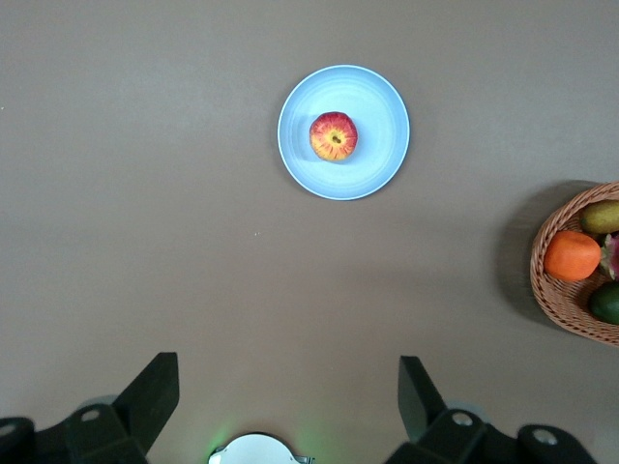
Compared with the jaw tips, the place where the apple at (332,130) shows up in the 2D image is higher.
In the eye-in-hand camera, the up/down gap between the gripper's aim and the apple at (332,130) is 18cm up.
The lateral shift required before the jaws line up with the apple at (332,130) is 4cm to the right.
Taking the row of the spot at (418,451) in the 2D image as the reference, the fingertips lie above it.
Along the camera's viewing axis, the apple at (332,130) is 53cm out.
